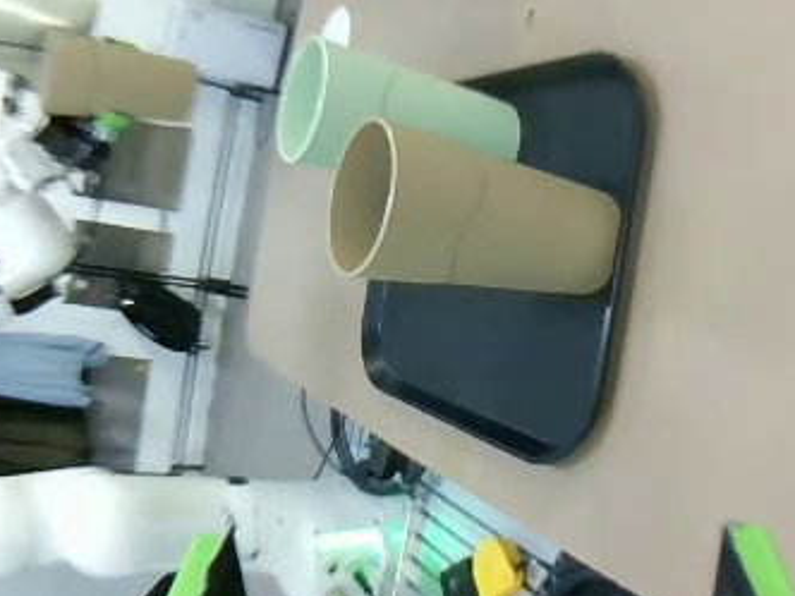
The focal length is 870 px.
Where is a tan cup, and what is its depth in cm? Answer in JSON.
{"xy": [429, 211], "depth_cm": 42.7}
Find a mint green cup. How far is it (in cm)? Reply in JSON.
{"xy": [341, 87], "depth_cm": 52.8}
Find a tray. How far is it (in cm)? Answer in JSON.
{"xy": [511, 367], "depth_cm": 59.4}
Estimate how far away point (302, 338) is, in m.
0.95
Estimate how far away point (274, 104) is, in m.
4.16
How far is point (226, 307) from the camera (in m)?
4.31
